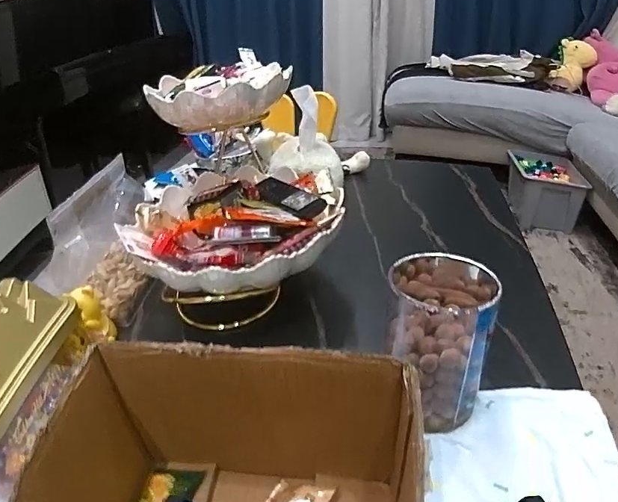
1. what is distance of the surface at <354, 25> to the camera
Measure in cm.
It's about 228.7 centimeters away.
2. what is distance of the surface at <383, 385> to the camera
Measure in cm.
It's about 29.0 centimeters away.
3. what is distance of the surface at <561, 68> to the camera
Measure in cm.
It's about 199.1 centimeters away.
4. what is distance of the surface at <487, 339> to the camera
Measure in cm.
It's about 36.2 centimeters away.
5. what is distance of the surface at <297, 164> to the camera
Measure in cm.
It's about 78.2 centimeters away.
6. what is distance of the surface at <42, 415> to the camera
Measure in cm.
It's about 38.7 centimeters away.
